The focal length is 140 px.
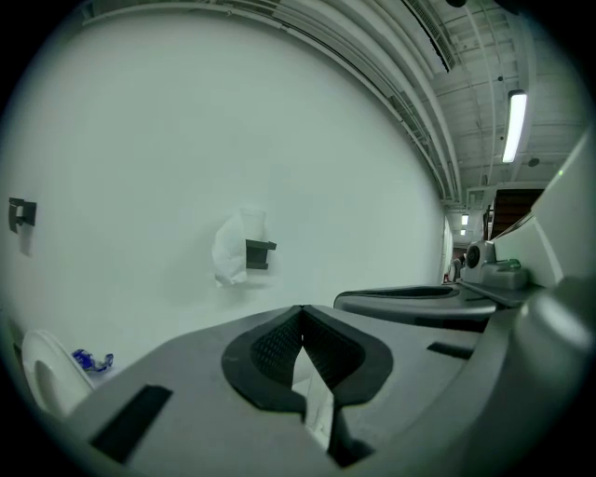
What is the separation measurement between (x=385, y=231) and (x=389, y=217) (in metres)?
0.129

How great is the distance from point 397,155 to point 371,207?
0.766 m

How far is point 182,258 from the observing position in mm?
369

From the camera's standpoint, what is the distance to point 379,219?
2.851 feet

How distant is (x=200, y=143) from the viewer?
1.193 ft

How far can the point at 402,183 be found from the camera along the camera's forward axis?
3.555ft

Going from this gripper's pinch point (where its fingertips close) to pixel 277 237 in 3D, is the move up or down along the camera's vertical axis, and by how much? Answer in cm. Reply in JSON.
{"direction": "up", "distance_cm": 5.6}

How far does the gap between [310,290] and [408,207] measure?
1.276 metres

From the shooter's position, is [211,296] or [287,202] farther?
[287,202]

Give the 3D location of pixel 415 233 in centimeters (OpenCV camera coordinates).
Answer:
(132.1, -4.9, 132.0)

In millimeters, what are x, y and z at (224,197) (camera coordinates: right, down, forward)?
(-245, -135, 426)

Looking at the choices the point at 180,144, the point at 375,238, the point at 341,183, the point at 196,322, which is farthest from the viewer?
the point at 375,238

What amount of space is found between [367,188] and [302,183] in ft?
1.516

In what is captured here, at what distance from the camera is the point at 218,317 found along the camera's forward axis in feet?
1.411

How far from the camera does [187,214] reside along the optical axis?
37.2 cm

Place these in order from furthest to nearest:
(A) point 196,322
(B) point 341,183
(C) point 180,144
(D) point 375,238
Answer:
(D) point 375,238, (B) point 341,183, (A) point 196,322, (C) point 180,144

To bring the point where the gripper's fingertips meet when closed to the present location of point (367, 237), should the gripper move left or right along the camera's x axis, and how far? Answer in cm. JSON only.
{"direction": "right", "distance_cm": 40.9}

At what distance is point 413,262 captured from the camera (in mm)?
1354

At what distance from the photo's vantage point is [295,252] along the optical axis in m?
0.574

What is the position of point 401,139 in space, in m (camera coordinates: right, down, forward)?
(1.112, -1.065, 1.129)

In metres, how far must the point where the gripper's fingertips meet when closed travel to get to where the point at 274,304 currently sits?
0.496

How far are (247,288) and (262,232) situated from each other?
22.3 cm

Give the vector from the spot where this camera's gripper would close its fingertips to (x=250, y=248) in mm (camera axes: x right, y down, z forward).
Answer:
(-169, -19, 338)

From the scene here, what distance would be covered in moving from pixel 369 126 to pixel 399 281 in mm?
1390

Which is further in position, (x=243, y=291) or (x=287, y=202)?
(x=287, y=202)

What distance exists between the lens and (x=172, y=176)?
0.334 meters

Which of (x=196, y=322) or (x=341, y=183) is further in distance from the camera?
(x=341, y=183)
